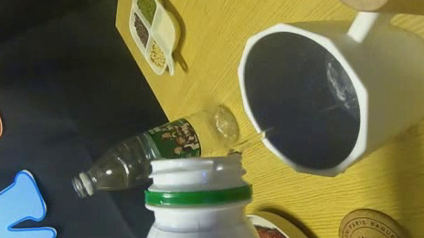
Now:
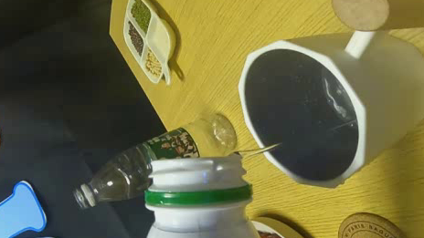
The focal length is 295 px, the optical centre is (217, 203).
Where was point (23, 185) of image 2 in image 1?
[24, 174]
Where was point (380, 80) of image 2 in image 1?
[383, 66]
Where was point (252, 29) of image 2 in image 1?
[257, 21]
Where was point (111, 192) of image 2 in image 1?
[109, 181]
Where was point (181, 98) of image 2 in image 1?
[184, 89]
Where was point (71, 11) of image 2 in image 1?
[78, 3]
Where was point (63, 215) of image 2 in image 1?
[62, 205]
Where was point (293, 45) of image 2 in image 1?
[294, 28]
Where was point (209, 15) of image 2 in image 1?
[214, 5]
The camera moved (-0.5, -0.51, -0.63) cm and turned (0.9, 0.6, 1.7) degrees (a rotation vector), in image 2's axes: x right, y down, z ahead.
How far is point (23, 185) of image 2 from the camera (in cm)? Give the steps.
Match in image 1: (24, 174)
Lens distortion: too large to triangulate
Depth ≈ 60.3 cm
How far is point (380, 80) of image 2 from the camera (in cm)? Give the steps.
Match in image 1: (383, 66)
Lens distortion: too large to triangulate
Depth ≈ 11.2 cm
